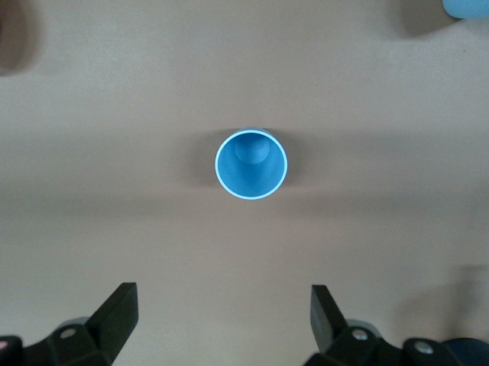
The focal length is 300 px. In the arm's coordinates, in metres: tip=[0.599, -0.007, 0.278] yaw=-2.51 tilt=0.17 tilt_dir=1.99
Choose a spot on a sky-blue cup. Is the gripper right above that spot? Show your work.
Sky-blue cup: pixel (250, 158)
Going straight down, the gripper lands at: (241, 189)
Offset right in the image: about 0.009 m
Offset up in the image: about 0.019 m
Image right, in the arm's axes = (cos(yaw), sin(yaw)) = (cos(-2.51), sin(-2.51)) = (-0.807, -0.590)
Image up, in the arm's axes = (-sin(yaw), cos(yaw)) = (0.590, -0.807)
Move = offset right * image right + offset up * image up = 0.009 * (-0.807, -0.590) + 0.019 * (0.590, -0.807) = (0.004, -0.021) m
New position = tip + move = (0.599, -0.007) + (0.004, -0.021) = (0.603, -0.028) m
Distance to move = sqrt(0.004^2 + (-0.021)^2) = 0.021 m
Lined up (within 0.02 m)? 0.021 >= 0.02, so no
